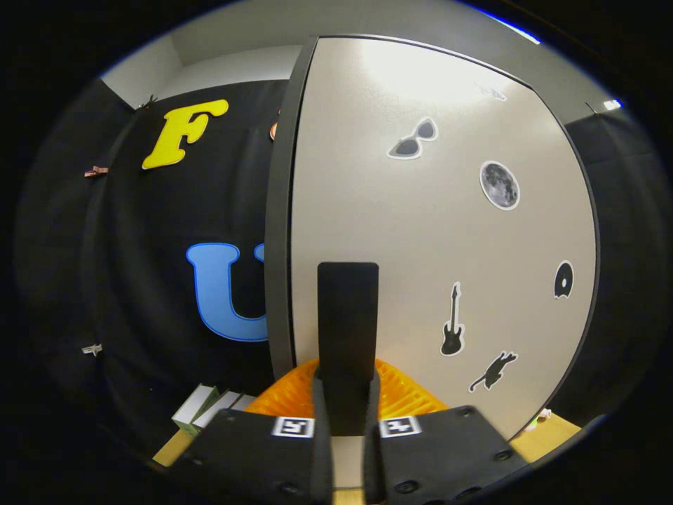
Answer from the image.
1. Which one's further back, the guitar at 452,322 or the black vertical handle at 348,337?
The guitar
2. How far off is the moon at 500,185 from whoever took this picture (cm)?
14.2 centimeters
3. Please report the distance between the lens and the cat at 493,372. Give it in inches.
5.5 inches
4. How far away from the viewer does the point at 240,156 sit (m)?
0.555 meters
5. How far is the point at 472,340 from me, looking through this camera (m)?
0.139 meters
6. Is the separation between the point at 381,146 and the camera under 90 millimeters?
Nope
